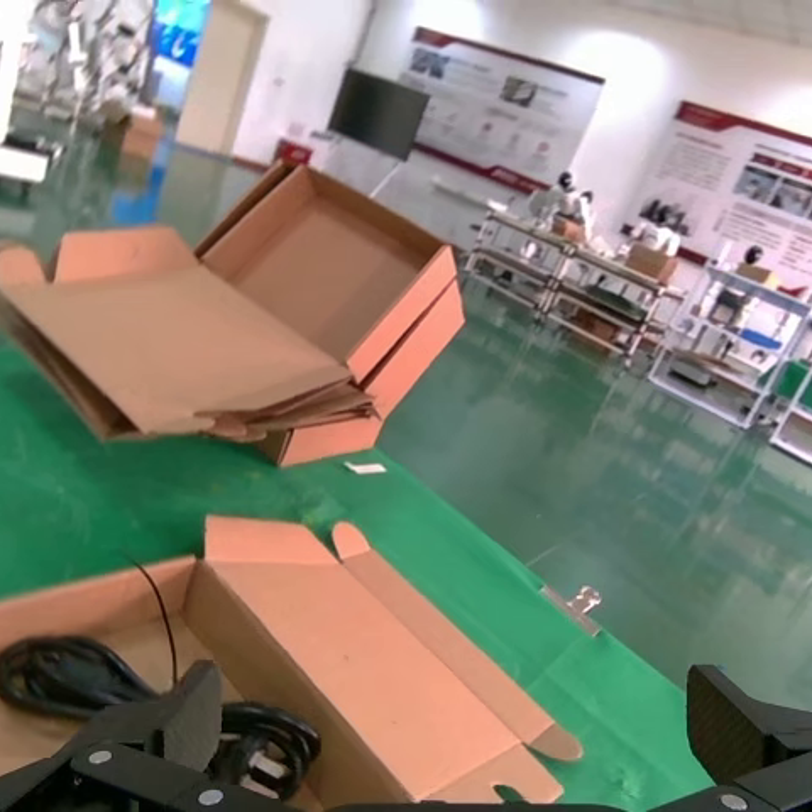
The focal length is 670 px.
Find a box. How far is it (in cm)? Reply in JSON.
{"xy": [315, 305], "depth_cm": 78.2}
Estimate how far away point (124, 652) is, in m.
0.456
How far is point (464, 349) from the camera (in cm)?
441.0
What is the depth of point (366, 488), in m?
0.792
